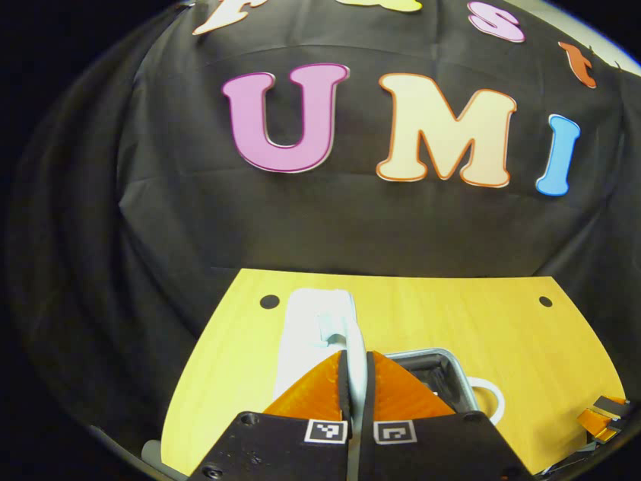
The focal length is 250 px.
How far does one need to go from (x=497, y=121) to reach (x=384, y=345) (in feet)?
2.227

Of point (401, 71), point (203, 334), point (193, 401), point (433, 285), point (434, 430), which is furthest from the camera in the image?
point (433, 285)

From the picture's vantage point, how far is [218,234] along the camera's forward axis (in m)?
0.711

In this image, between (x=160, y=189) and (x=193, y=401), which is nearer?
(x=193, y=401)

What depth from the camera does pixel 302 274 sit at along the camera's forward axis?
2.356 feet

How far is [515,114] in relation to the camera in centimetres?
39.2

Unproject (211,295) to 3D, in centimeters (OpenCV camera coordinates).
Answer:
(-42.4, 22.8, 84.5)

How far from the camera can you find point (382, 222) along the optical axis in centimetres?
61.7

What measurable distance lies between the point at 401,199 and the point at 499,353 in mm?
493

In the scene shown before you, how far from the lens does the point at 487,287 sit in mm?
594

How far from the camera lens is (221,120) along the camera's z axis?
51.1 centimetres

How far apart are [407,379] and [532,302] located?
0.726m

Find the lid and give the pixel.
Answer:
[321,333]

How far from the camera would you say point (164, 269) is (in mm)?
745

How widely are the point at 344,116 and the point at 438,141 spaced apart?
0.753 feet

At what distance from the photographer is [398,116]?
0.466 m

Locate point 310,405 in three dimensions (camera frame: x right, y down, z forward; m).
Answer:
(-0.007, 0.075, 0.078)

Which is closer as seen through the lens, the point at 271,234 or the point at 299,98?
the point at 299,98
